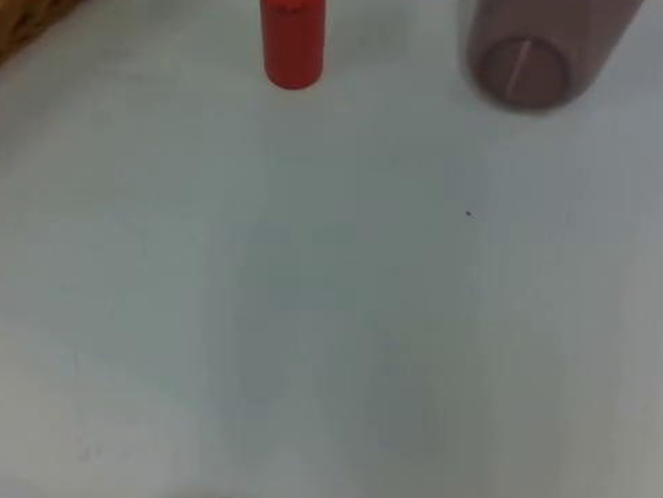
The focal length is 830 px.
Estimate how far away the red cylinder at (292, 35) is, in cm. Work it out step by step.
True span ≈ 2.8 cm
Edges: (263, 35), (325, 35)
Span in pixels = 325 − 263 = 62 px
Distance from the camera = focal length × true span ÷ span in pixels = 830 × 2.8 ÷ 62 = 37.5 cm
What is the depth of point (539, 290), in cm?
37.7
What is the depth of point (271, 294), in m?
0.378
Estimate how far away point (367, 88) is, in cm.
41.2
